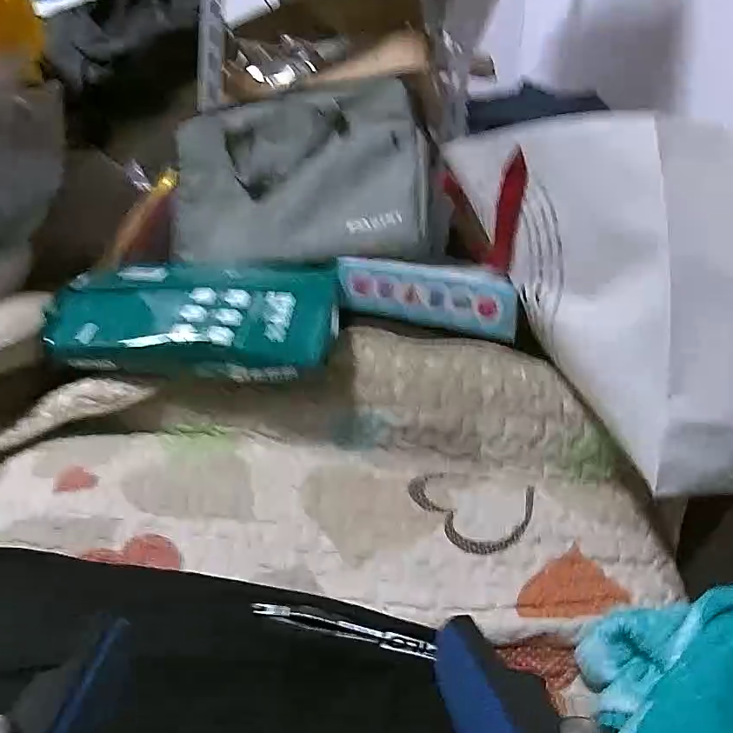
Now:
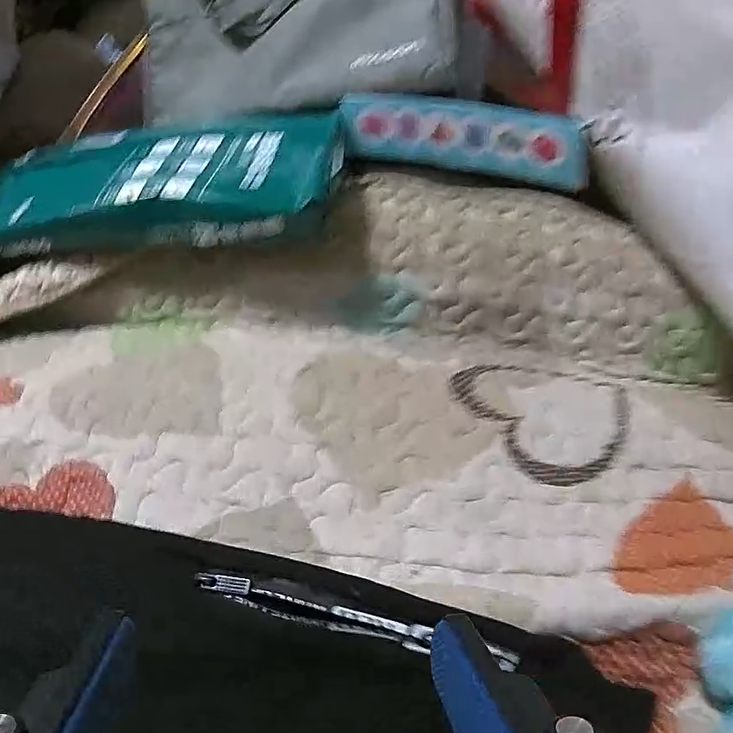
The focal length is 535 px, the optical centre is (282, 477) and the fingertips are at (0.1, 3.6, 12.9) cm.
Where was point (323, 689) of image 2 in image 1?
[348, 689]
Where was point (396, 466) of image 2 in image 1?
[372, 542]
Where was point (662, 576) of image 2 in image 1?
[552, 609]
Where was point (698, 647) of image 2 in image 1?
[575, 650]
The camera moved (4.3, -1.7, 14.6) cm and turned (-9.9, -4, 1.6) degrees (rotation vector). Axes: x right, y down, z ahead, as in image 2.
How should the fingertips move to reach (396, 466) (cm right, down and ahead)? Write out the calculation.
In image 1: (372, 542)
Lens distortion: too large to triangulate
Depth by eye ~ 28.3 cm
Right of the camera = (x - centre x) * depth / focal length = (396 - 282) * 28.3 / 535 = 6.0 cm
Down from the camera = (y - centre y) * depth / focal length = (466 - 477) * 28.3 / 535 = -0.6 cm
From the fingertips = (right, down, depth) - fingertips = (6.0, -0.6, 28.3) - (0.1, 3.6, 12.9) = (5.9, -4.2, 15.4) cm
Would closing now pinch that exact spot? no
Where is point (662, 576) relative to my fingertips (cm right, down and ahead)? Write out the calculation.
In image 1: (552, 609)
Lens distortion: too large to triangulate
Depth by eye ~ 22.4 cm
Right of the camera ~ 19.8 cm
Down from the camera ~ 5.1 cm
From the fingertips = (right, down, depth) - fingertips = (19.8, 5.1, 22.4) - (0.1, 3.6, 12.9) = (19.7, 1.5, 9.5) cm
Would closing now pinch that exact spot? no
